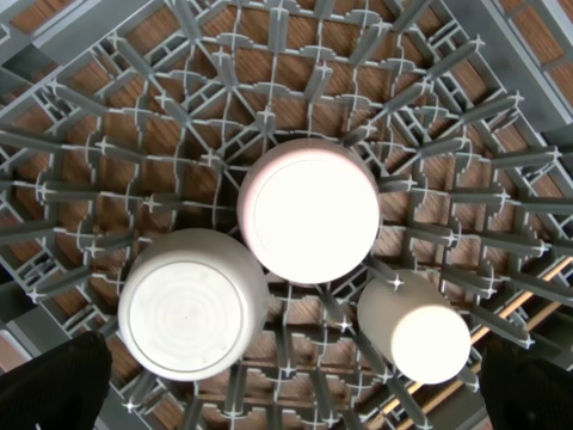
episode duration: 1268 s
How long would a straight line from the white cup near (416,325) to the pale grey bowl near (192,303) be? Round it. Tell me briefly. Roughly 0.16 m.
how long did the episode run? The episode ran for 1268 s.
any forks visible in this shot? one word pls No
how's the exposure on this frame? The tops of some of the pale items are blown out to pure white, while the gripper fingers are nearly black.
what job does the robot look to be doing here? It looks like it's loading or unloading a dish rack.
